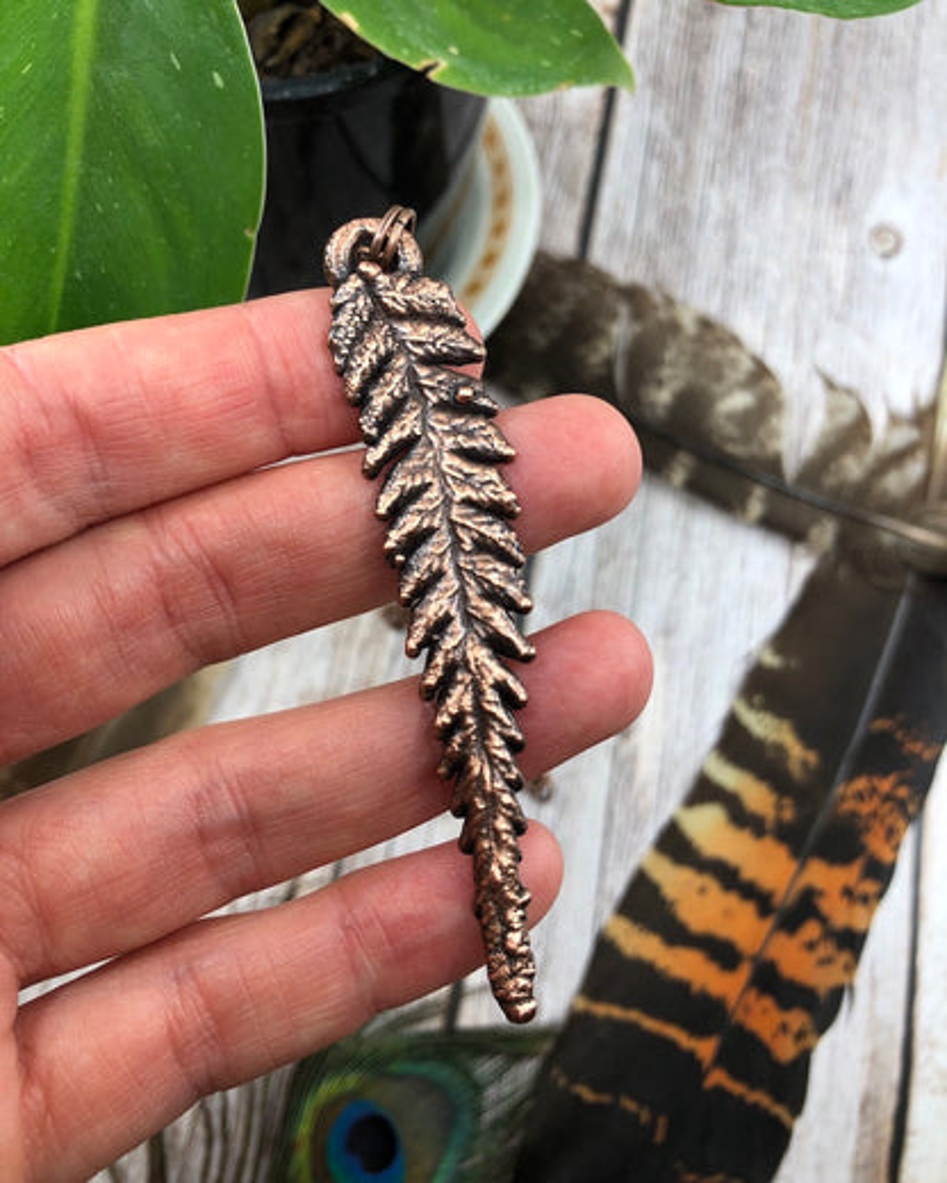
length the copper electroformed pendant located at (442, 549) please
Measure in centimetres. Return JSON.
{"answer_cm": 10.6}
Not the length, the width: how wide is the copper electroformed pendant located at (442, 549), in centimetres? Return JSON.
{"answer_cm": 1.7}
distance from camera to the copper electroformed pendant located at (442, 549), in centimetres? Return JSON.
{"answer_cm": 25.6}
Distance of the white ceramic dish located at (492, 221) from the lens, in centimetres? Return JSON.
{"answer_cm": 32.9}
